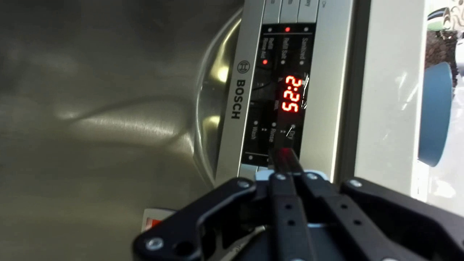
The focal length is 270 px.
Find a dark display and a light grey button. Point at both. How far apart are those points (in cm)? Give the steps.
Dark display: at (282, 70), depth: about 21.7 cm
Light grey button: at (306, 16), depth: about 21.7 cm
Offset across the image: about 4.8 cm
Depth offset = 21.7 - 21.7 = 0.0 cm
Total distance = sqrt(offset across the image^2 + depth offset^2) = sqrt(4.8^2 + 0.0^2) = 4.8 cm
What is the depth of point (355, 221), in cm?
8.9
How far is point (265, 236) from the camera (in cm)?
9.1
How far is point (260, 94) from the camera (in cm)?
21.9
